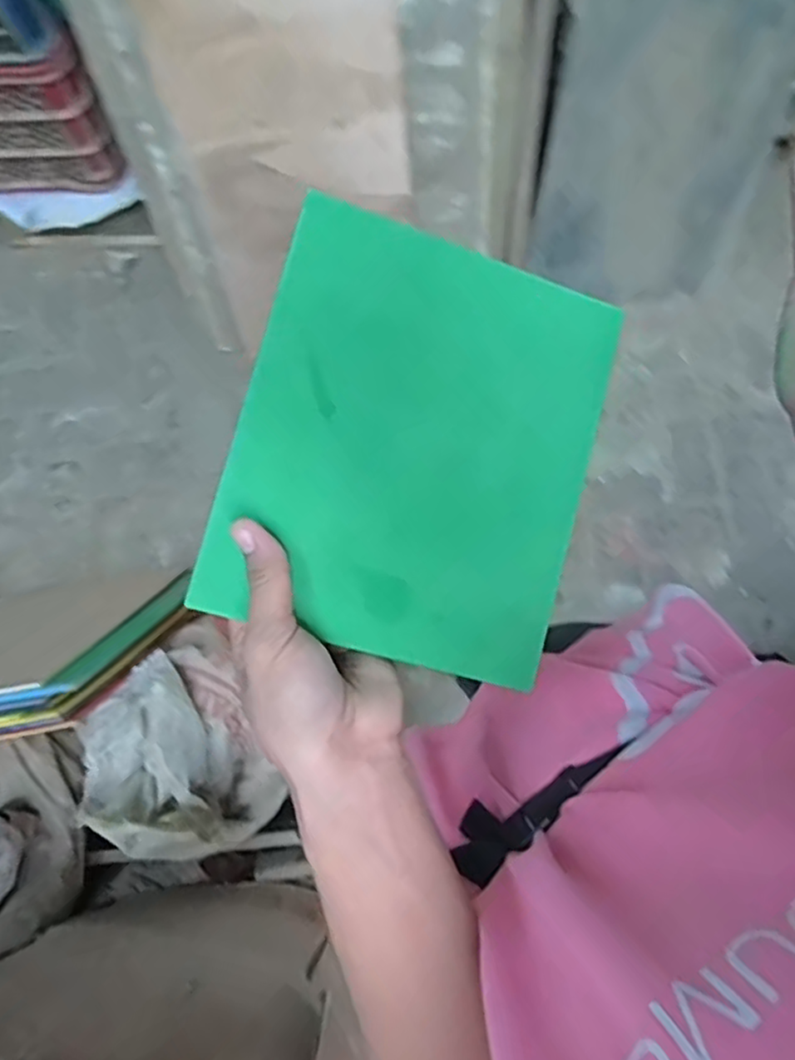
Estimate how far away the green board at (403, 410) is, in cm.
31.1
